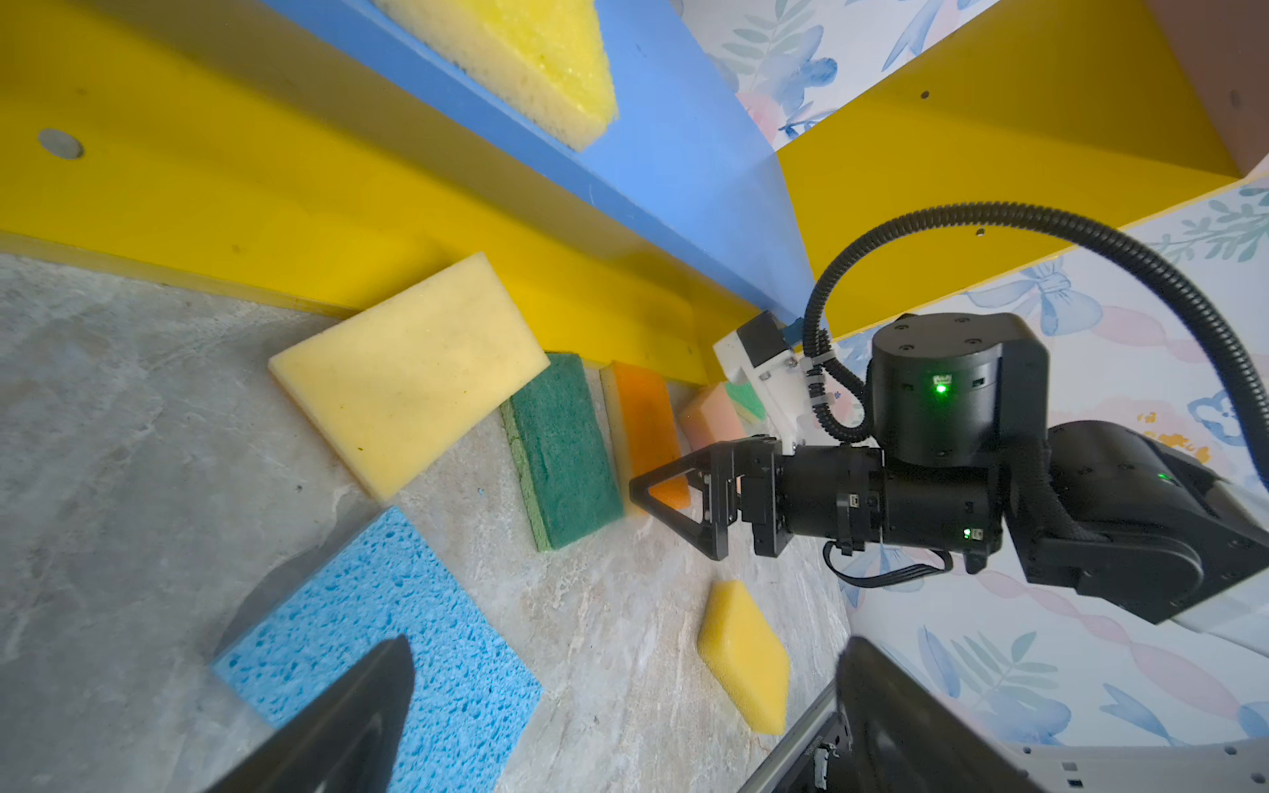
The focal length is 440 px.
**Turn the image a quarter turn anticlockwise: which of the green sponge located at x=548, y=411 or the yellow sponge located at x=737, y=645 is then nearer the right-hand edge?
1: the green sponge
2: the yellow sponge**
2

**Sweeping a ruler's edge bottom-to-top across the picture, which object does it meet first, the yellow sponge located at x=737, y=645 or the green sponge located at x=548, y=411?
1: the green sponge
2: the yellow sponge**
2

